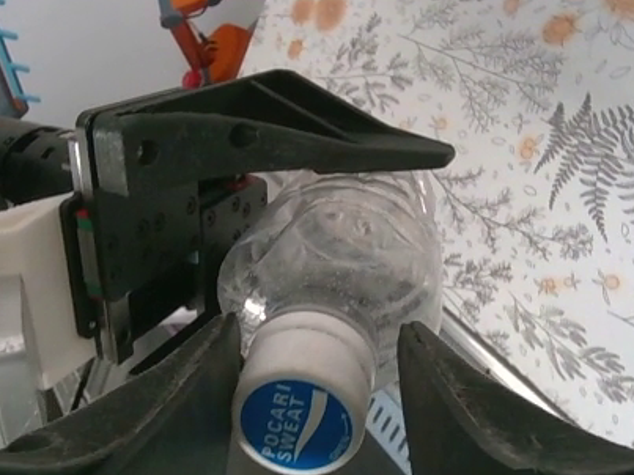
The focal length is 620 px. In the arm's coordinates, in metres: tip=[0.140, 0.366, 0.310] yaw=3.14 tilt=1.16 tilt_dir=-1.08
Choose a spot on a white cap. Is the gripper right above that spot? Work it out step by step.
White cap: at (301, 401)
Going straight down, the gripper lands at: (316, 330)
Gap right in the image ≈ 0.012 m (measured in the arm's xy plane; from this camera angle, the point appears left of the landing spot)
Gap up in the image ≈ -0.014 m
Image right, in the arm's axes = (cos(yaw), sin(yaw)) = (cos(3.14), sin(3.14)) = (-1.000, 0.002)
Image up, in the arm's axes = (-sin(yaw), cos(yaw)) = (-0.002, -1.000)
Move = gap right × image right + gap up × image up = 0.012 × (-1.000, 0.002) + (-0.014) × (-0.002, -1.000) = (-0.012, 0.014) m
New position = tip + move = (0.140, 0.366) + (-0.012, 0.014) = (0.128, 0.380) m
Length of the move = √((-0.012)² + 0.014²) = 0.018 m
Lined up (within 0.02 m)? 0.018 < 0.02, so yes
